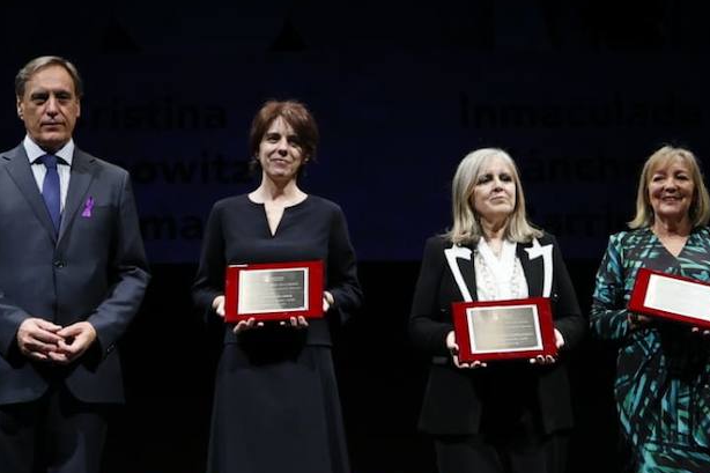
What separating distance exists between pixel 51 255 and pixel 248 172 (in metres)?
1.55

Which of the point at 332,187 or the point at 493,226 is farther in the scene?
the point at 332,187

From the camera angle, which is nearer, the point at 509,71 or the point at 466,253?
the point at 466,253

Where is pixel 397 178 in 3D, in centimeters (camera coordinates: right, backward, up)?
(16, -567, 21)

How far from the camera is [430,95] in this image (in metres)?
5.68

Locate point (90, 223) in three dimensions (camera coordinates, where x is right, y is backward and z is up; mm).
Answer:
(-728, -4247, 36)

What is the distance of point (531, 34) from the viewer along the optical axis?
18.6 feet

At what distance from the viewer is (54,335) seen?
404cm

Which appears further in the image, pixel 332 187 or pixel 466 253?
pixel 332 187

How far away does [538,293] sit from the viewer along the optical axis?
438 cm

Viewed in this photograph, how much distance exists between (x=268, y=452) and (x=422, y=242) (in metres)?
1.57

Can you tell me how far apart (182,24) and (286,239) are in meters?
1.58

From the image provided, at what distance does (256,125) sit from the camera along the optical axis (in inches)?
178

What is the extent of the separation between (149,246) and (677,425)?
2170 mm

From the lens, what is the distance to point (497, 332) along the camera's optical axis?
13.8 feet

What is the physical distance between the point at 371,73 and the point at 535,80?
0.61m

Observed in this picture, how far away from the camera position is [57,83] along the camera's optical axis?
4274mm

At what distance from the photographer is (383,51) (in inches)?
224

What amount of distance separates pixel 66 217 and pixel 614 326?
1581 millimetres

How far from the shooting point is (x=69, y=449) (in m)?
4.12

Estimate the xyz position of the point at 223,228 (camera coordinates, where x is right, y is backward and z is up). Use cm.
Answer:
(-38, -447, 2)
